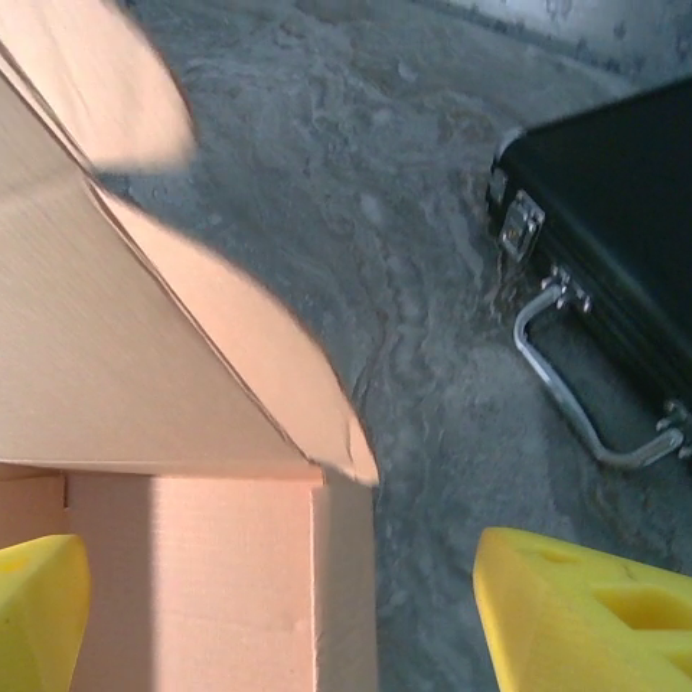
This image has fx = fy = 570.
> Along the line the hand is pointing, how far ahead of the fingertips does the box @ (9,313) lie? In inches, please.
2.2
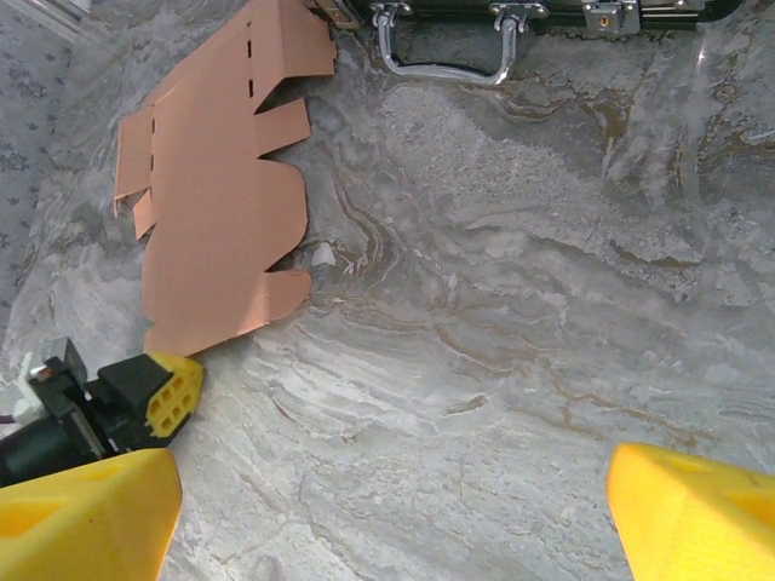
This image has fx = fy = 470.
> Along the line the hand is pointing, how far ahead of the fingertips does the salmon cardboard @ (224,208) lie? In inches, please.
12.9
